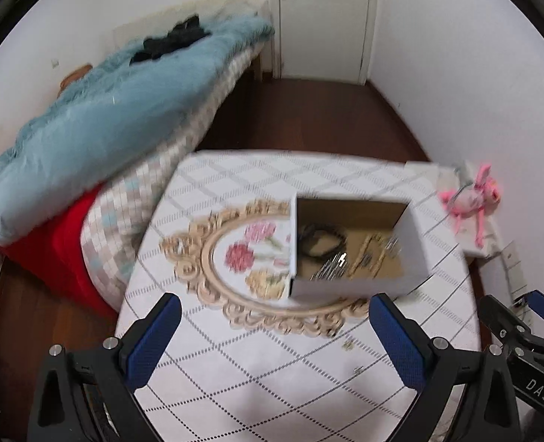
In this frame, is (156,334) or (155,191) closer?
(156,334)

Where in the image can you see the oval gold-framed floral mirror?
[212,250]

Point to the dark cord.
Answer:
(318, 241)

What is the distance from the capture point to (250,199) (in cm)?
38.8

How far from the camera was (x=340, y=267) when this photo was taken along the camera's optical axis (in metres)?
0.306

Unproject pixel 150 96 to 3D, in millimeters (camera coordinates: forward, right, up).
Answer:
(410, -275, 284)

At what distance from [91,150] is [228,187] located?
11.21 inches

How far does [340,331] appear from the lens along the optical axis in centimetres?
25.5

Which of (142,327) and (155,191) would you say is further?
(155,191)

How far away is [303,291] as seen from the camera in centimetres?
26.3

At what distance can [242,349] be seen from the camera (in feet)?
0.806

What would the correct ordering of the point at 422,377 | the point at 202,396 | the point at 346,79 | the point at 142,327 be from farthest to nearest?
the point at 346,79 > the point at 202,396 > the point at 142,327 > the point at 422,377

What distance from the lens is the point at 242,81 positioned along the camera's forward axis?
187.6 centimetres

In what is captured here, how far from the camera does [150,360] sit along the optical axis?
0.069 m

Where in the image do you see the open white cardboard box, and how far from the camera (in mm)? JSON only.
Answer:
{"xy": [350, 289], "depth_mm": 254}

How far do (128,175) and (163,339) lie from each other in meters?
0.427

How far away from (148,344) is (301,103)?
175.9 cm

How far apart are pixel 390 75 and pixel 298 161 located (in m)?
1.637

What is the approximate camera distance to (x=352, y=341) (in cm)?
24.6

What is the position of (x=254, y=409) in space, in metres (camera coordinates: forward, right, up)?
(0.199, -0.021, -0.219)
